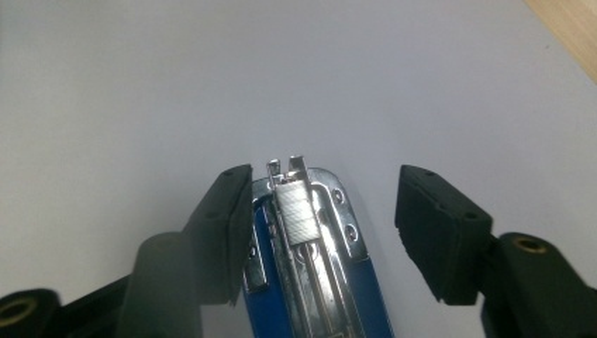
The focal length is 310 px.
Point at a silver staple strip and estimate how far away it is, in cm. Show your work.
Pixel: (302, 227)
Endpoints: (289, 183), (305, 241)
Apparent size = √((305 − 289)² + (241 − 183)²) = 60 px
Real size ≈ 2.3 cm
Distance = focal length × real size ÷ apparent size = 310 × 2.3 ÷ 60 = 11.9 cm
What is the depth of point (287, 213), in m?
0.117
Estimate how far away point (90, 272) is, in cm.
13.7
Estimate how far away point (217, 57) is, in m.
0.192
